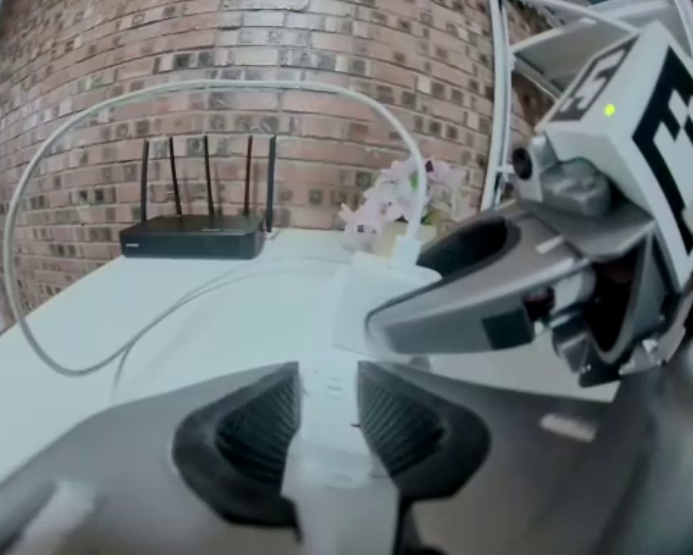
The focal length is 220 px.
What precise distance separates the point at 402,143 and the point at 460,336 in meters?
0.598

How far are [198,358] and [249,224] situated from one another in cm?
28.5

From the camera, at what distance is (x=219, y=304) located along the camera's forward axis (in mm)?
209

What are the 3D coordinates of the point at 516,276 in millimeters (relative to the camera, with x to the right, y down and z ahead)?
(64, 1, 72)

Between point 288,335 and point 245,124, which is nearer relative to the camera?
point 288,335

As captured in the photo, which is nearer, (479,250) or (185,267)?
(479,250)

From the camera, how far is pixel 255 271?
294mm

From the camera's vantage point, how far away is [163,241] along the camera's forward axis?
0.266 metres

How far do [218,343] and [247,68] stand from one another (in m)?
0.613

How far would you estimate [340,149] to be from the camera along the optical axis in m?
0.500

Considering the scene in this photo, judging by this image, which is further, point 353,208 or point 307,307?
point 353,208

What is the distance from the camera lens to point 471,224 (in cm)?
12.9

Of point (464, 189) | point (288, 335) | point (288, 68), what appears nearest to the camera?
point (288, 335)

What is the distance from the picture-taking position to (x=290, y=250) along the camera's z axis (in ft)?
1.314

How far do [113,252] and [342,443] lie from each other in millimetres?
806

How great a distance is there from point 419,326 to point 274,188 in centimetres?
52.5

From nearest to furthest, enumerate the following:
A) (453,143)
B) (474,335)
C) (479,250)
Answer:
(474,335)
(479,250)
(453,143)

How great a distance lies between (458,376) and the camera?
0.165 m

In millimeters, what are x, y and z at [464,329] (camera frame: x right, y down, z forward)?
(48, 21, 84)

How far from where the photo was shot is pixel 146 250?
0.262 meters

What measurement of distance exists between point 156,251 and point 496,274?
41.1 centimetres

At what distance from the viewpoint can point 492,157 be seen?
1.829 ft

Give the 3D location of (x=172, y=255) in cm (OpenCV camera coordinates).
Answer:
(-27.8, -3.0, 28.1)
